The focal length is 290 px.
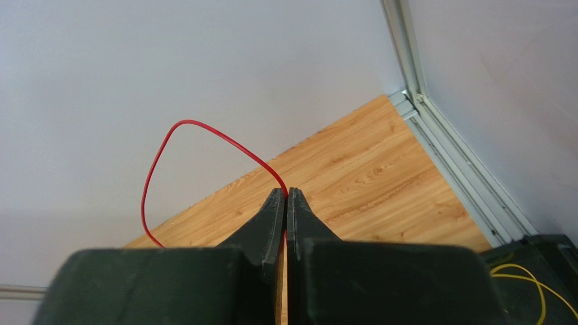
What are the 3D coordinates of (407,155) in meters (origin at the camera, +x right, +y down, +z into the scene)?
(0.220, -0.011, 0.520)

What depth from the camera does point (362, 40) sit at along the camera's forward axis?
1.587 feet

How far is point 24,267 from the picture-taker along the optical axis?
77.6 centimetres

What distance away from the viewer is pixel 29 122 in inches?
17.68

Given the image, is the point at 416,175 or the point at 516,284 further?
the point at 416,175

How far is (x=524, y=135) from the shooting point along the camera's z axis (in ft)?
1.018

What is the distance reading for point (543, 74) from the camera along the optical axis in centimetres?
23.3

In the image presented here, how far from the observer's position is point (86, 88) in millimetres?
430

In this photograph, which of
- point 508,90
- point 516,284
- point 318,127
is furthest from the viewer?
point 318,127

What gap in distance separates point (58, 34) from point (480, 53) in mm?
500

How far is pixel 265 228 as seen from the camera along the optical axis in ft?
0.296

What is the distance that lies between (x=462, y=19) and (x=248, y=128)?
0.389 m

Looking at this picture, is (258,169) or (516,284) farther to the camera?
(258,169)

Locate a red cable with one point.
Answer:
[162, 147]

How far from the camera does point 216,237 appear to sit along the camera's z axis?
0.660 m

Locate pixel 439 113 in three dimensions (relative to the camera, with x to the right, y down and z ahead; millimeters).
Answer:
(296, -91, 557)

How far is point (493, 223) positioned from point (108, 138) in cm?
64.5

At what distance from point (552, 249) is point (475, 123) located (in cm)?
18.4
